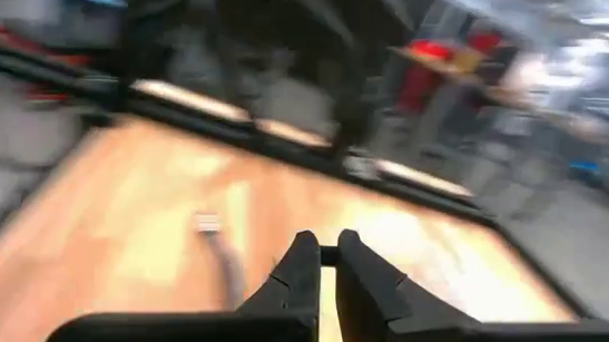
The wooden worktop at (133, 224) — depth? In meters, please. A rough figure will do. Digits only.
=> 0.3
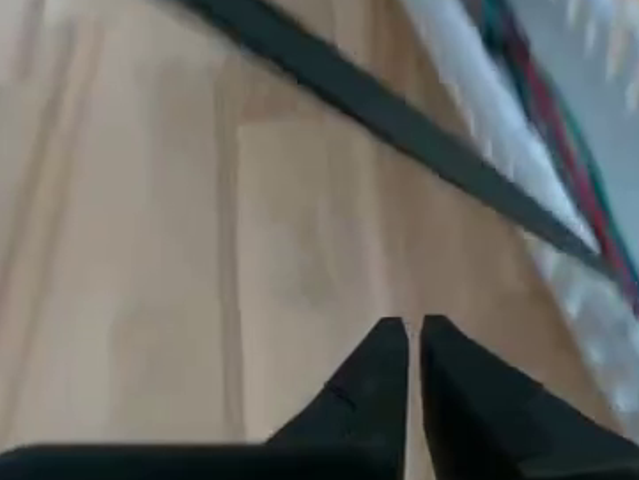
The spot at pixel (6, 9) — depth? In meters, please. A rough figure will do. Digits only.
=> 0.3
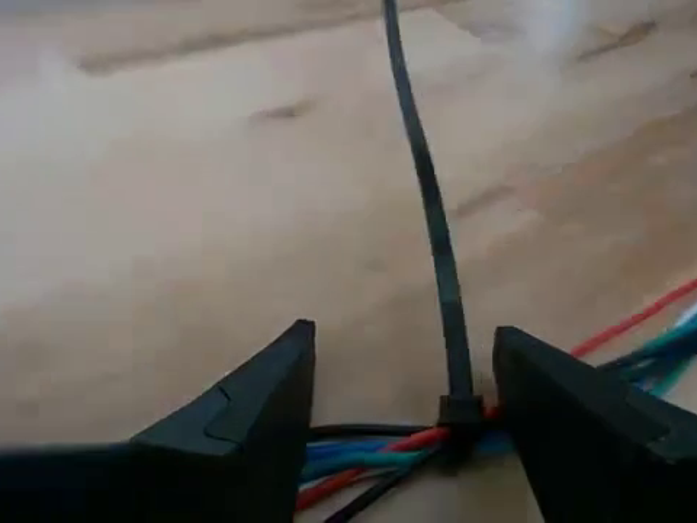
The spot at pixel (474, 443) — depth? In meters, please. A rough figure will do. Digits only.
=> 0.1
